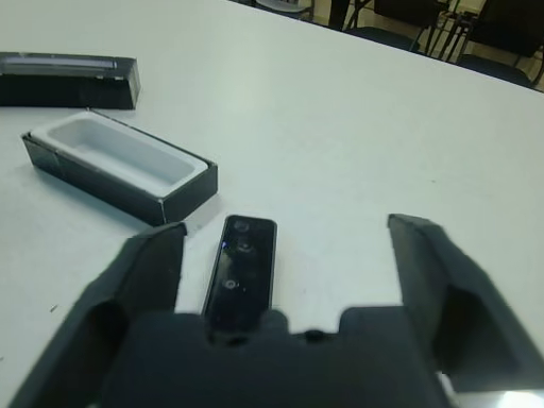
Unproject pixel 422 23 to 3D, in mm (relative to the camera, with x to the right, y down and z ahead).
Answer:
(1061, -1263, 2322)

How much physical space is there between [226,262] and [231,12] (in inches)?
24.38

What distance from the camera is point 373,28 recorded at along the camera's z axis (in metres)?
2.39

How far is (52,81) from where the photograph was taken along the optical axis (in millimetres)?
257

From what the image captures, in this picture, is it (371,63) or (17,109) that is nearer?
(17,109)

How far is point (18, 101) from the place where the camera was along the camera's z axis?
259 millimetres

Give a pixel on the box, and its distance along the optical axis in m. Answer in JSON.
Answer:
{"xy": [102, 183], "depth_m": 0.175}

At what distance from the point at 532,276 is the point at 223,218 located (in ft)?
0.63

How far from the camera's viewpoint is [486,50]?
2.23m

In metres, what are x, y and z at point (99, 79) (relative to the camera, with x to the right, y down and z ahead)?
(-0.135, -0.097, 0.263)

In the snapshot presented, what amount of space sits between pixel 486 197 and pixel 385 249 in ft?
0.40

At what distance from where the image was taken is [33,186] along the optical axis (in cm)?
18.9

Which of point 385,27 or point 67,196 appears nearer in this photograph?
point 67,196

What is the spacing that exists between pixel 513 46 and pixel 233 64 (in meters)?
2.46

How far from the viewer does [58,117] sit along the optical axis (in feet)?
0.84

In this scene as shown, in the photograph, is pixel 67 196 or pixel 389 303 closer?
pixel 389 303

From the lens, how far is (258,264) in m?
0.14

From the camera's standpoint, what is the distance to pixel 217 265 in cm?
14.0
